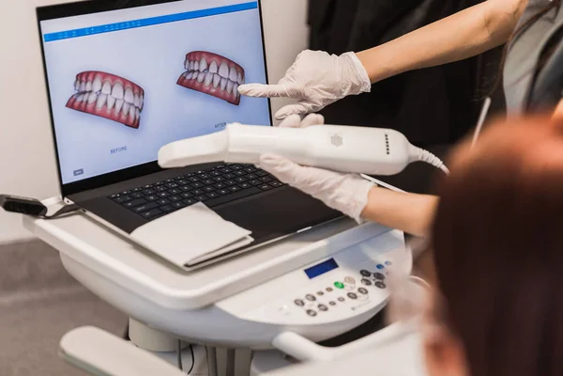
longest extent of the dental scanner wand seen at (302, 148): 1.1 ft
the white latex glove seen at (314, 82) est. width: 0.3 ft
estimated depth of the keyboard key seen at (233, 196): 4.6 ft
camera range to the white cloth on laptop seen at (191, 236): 4.2 ft
